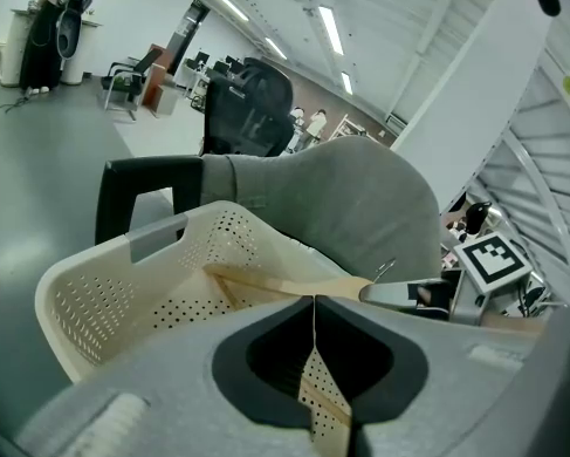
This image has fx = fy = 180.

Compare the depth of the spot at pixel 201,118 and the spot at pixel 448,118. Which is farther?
That would be the spot at pixel 201,118.
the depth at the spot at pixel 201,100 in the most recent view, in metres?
Around 3.610 m.
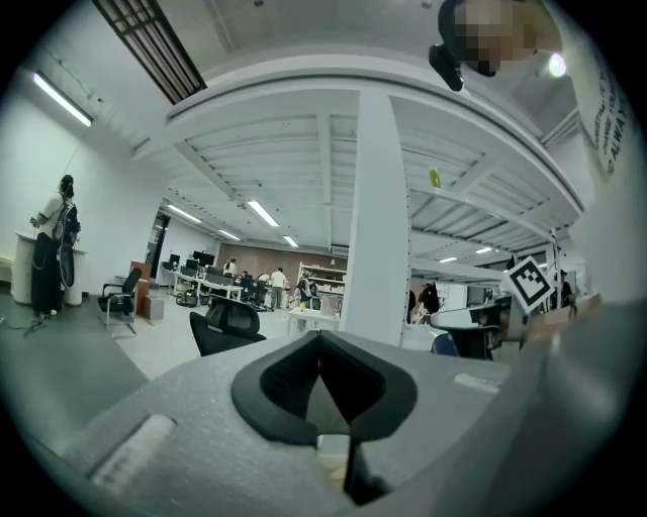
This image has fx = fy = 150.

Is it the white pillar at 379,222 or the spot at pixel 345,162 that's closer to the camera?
The white pillar at 379,222.
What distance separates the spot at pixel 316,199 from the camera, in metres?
I'd say 2.975 m.
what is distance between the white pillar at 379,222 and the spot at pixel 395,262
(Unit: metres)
~0.166 m
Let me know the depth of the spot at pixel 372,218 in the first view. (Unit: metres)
Close to 0.335 m.
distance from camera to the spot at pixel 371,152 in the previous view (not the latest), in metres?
0.311 m.
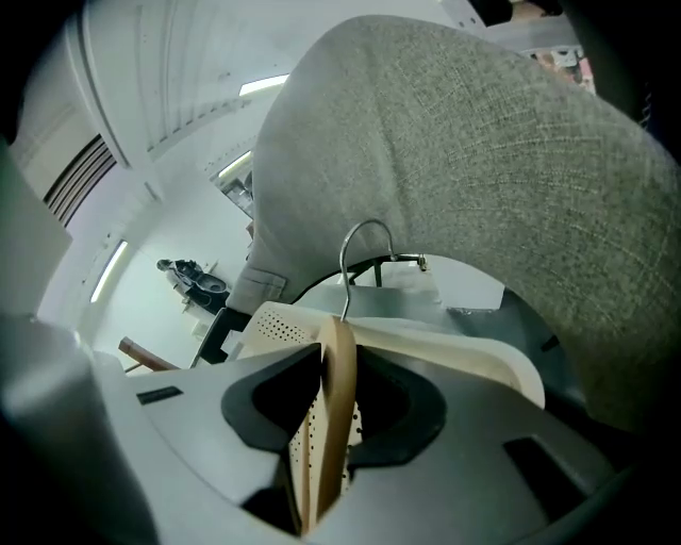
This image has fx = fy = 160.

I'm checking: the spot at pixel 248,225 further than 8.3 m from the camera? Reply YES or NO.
NO
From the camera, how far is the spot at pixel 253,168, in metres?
0.213 m, roughly.
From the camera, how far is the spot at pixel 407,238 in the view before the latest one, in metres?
About 0.555 m from the camera.
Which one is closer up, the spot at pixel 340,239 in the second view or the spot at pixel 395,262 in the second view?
The spot at pixel 395,262 in the second view is nearer.
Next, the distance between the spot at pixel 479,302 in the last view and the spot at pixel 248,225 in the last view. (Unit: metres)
4.042 m or so.
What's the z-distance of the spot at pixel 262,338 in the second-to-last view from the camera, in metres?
The depth is 0.658 m.
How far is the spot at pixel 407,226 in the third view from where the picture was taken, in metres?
About 0.165 m.
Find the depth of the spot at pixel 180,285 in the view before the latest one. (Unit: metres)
Somewhere near 3.738 m.
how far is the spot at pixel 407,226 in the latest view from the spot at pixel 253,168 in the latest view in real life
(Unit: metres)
They're about 0.242 m apart.
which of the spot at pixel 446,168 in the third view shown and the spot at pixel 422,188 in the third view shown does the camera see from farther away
The spot at pixel 422,188 in the third view shown is further away.
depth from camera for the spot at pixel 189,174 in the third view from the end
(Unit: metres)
The camera is 0.202 m from the spot at pixel 189,174 in the third view from the end.
